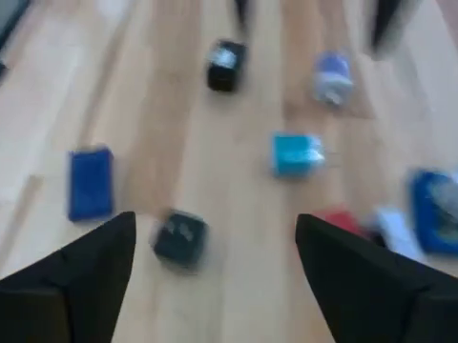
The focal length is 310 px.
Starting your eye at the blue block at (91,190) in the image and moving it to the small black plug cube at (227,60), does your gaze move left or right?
Right.
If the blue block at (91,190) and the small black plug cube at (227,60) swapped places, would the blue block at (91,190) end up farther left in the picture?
No.
